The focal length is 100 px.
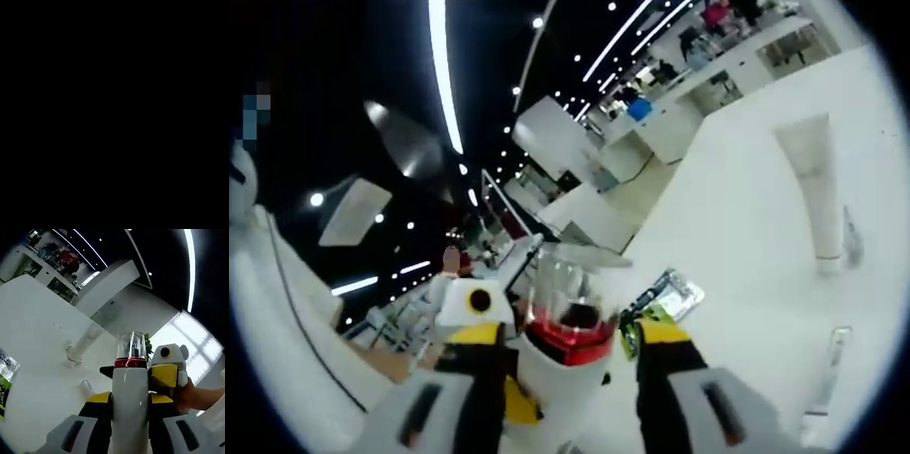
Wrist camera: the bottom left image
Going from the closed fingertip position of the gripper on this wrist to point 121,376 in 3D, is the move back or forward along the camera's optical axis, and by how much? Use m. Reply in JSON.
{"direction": "back", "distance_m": 0.025}

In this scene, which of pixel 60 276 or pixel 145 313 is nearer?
pixel 60 276

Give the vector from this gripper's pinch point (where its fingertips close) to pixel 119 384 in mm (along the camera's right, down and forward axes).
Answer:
(-10, -15, -27)

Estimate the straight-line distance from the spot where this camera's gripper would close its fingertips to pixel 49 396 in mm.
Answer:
209

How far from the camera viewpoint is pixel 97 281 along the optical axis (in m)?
2.333

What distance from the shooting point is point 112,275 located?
7.423 ft

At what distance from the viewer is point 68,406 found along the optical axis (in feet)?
0.673

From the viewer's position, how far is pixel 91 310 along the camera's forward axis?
281.6 cm

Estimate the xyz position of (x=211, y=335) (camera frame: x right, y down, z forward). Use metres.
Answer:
(2.538, -0.227, 1.595)

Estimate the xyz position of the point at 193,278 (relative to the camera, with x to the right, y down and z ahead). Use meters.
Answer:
(1.337, -1.167, 1.025)

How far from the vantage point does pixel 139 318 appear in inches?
111.37

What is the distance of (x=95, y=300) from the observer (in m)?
2.622

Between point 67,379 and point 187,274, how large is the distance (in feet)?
8.765

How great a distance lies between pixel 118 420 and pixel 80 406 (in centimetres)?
21.9

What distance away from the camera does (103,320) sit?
344.8 centimetres

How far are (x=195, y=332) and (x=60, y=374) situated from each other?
9.254 ft

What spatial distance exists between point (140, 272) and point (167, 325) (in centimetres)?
194.2

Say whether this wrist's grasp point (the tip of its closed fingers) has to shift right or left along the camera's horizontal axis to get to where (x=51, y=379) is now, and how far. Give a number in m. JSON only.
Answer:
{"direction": "left", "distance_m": 0.197}

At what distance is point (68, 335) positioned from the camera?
49.7 centimetres

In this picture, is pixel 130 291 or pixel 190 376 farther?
pixel 130 291

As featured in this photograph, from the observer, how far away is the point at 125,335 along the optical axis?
0.377 feet

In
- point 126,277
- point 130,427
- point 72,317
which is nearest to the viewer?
point 130,427

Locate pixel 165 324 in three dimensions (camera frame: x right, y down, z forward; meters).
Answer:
(1.415, -0.475, 2.396)

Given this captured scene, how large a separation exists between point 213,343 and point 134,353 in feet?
9.413

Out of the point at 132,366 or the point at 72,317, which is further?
the point at 72,317

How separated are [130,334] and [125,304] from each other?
3.409 m

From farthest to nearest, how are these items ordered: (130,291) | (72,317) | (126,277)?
(130,291) → (126,277) → (72,317)
